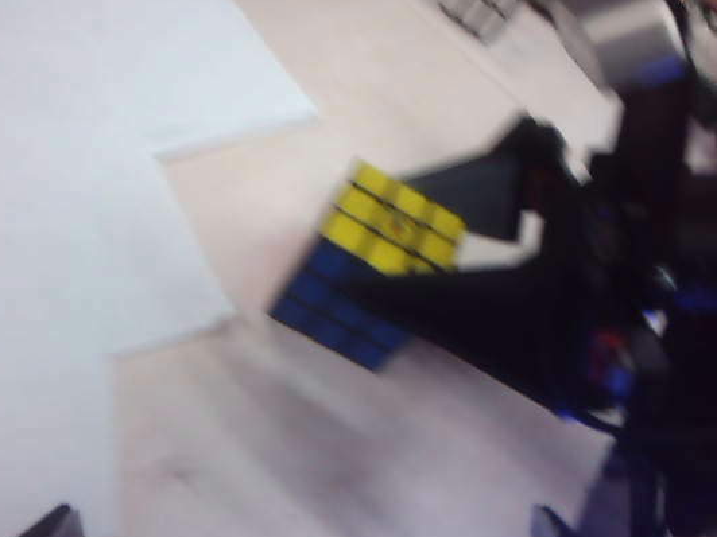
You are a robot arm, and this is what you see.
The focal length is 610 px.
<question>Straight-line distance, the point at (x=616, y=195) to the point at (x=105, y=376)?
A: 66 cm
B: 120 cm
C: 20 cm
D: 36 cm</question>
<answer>C</answer>
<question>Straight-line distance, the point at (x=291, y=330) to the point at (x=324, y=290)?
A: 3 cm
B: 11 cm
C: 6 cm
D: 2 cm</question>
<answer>A</answer>
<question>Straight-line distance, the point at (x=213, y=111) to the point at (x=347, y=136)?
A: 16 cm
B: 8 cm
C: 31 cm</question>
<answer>B</answer>
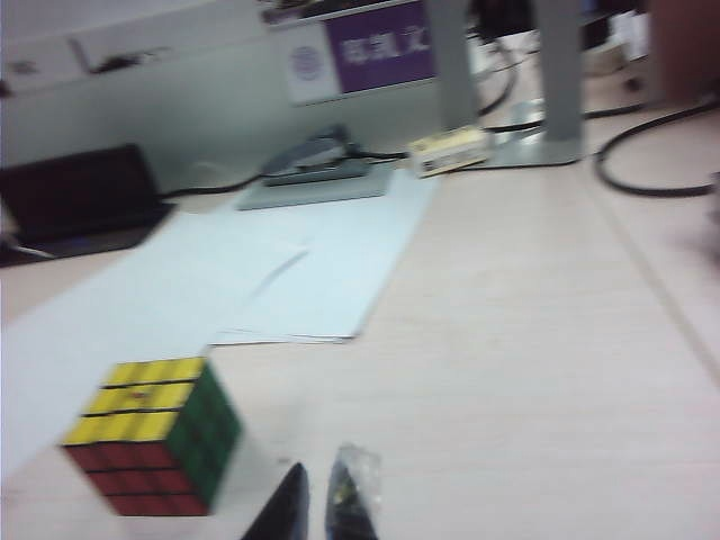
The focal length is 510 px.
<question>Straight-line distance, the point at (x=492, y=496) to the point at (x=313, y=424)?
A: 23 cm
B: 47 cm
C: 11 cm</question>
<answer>C</answer>
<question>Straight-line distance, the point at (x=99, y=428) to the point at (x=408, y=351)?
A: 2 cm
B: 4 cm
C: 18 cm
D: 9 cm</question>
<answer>C</answer>
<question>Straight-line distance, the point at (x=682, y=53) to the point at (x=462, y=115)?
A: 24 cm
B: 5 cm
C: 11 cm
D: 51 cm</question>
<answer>A</answer>
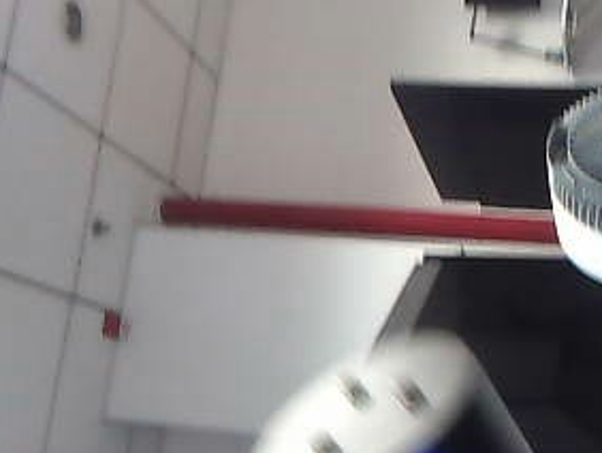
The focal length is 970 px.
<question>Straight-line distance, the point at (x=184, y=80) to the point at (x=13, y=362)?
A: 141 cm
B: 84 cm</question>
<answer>A</answer>
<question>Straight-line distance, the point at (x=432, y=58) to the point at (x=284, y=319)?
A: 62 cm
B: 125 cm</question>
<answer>B</answer>
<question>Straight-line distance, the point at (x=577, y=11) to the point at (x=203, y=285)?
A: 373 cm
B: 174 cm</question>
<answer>B</answer>
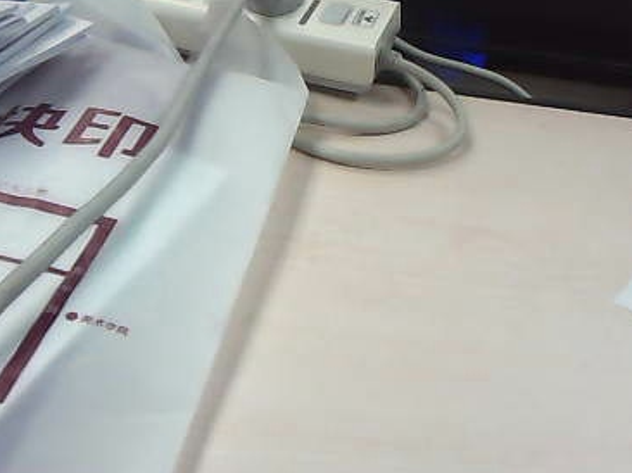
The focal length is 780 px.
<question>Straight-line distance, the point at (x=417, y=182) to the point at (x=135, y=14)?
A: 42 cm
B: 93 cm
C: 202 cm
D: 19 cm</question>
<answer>D</answer>
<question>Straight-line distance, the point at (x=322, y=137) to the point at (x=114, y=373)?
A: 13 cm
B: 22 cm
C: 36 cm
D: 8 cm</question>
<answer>B</answer>
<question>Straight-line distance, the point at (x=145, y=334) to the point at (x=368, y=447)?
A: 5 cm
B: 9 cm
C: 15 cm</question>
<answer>B</answer>
